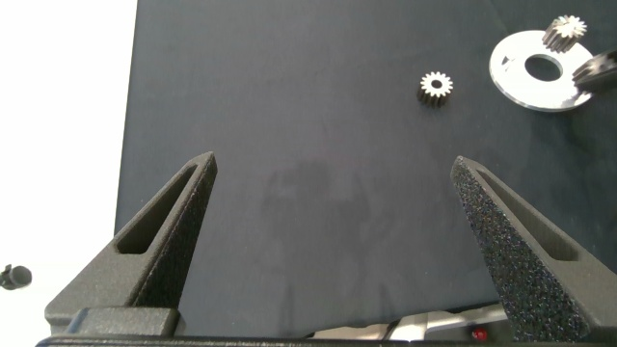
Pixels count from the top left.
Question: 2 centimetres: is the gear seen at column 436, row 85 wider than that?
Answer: yes

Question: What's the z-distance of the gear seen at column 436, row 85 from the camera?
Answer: Along the camera's viewing axis, the gear seen at column 436, row 85 is 43.2 centimetres out.

